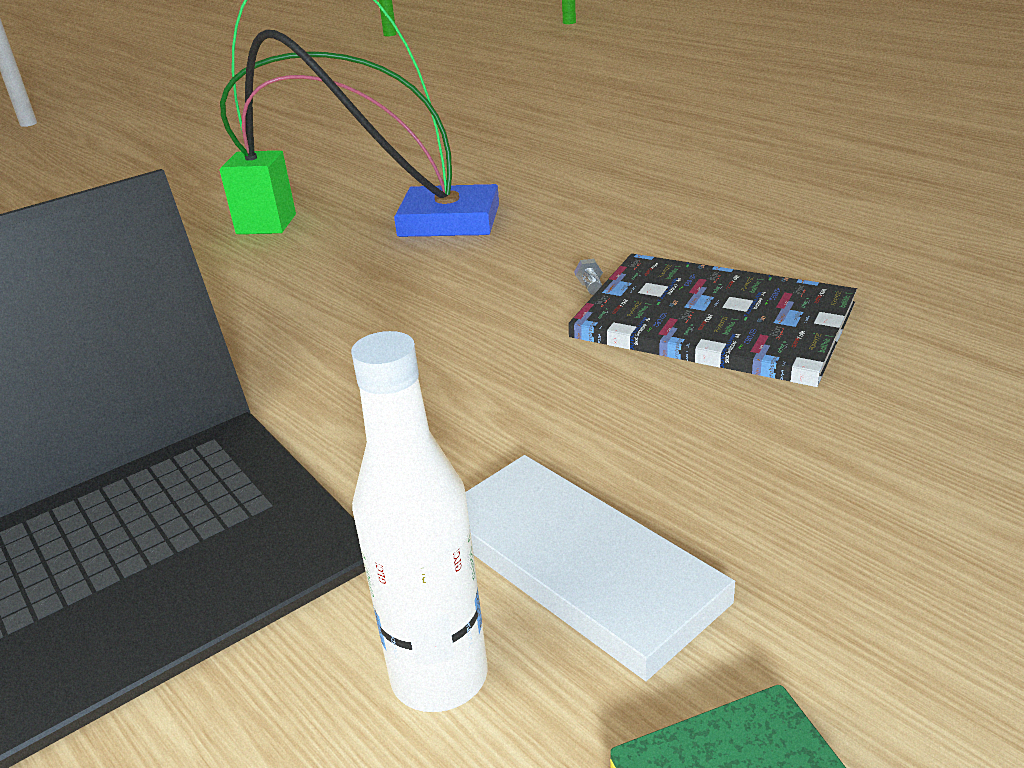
What's the camera depth reading for pixel 489,50, in m? -> 1.820 m
I need to know which is nearer the camera, the book at pixel 718,317 or the bottle at pixel 415,536. -> the bottle
When you look at this picture and think about how far things are from the camera, which would you say is nearer, the bolt at pixel 589,275 or the box at pixel 594,565? -> the box
Say the depth of pixel 303,500. Measure in m. -> 0.699 m
Tell me whether pixel 226,621 is closer to the camera than pixel 683,385. Write 1 for yes and 0 for no. -> 1
So how far is the box at pixel 594,565 from the bottle at pixel 415,536, in m? -> 0.174 m
